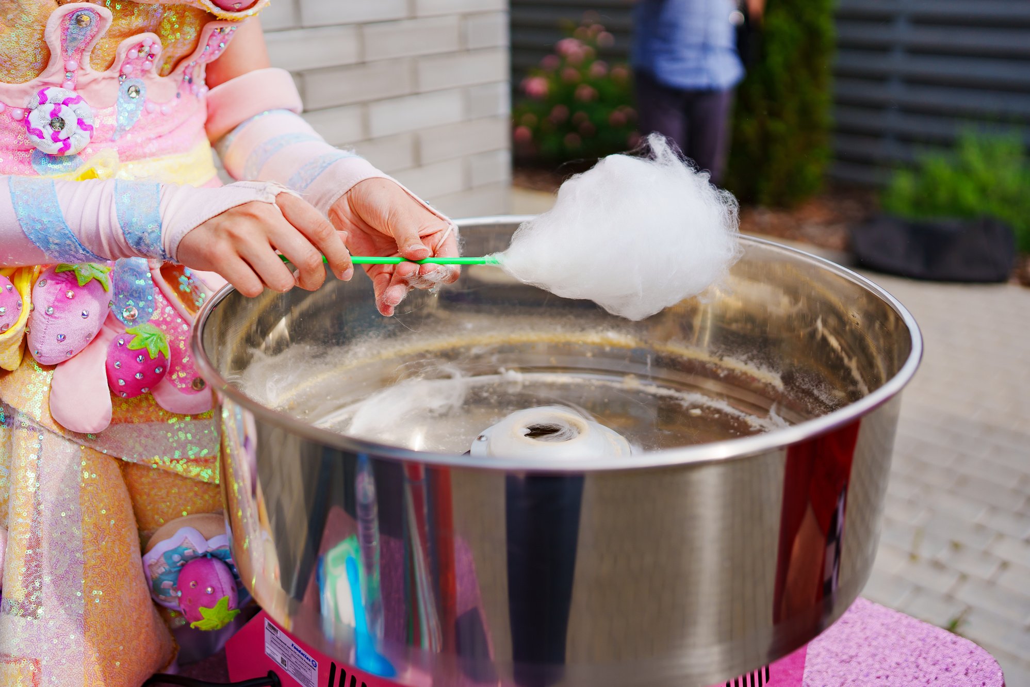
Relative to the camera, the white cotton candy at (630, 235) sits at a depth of 992 millimetres.
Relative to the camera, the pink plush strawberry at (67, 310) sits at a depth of 1021 millimetres.
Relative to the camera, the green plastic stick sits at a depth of 1027 millimetres.
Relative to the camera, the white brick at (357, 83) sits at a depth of 2095 millimetres.
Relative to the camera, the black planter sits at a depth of 3125 millimetres.
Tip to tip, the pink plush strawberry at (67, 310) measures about 91 millimetres.
